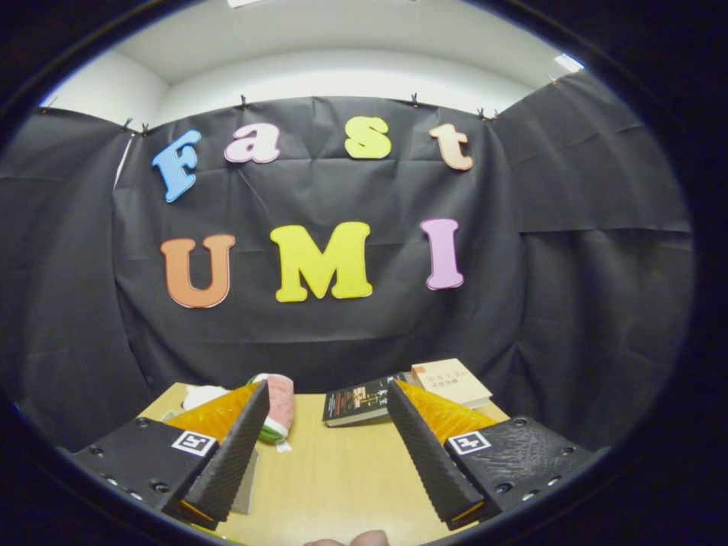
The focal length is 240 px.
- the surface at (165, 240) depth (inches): 29.4
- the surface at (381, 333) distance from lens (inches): 35.2
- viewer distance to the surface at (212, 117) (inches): 28.8
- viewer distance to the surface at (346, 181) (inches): 34.5
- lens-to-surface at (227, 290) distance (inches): 31.8
